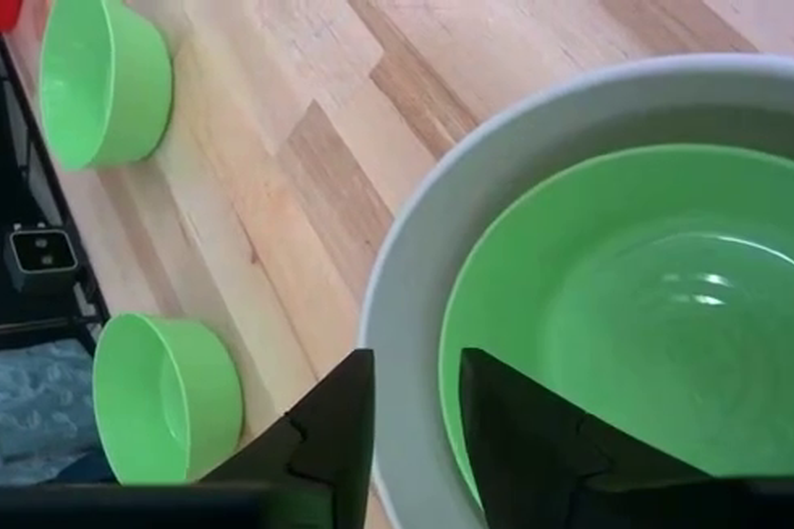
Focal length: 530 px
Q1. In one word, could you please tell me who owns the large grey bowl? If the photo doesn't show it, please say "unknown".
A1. Unknown

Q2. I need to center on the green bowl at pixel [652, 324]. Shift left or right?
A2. right

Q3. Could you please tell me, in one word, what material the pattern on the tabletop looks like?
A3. Wood

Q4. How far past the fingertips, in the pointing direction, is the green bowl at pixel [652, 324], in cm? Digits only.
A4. 5.5

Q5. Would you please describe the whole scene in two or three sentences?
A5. A black two-fingered gripper is positioned over a light wooden surface, with one finger on each side of the rim of a green bowl that sits inside a larger grey one. Two smaller green cups or bowls are on the left, near the edge of the surface. Beyond that edge there are some dark items, a small square device and some bluish-grey material.

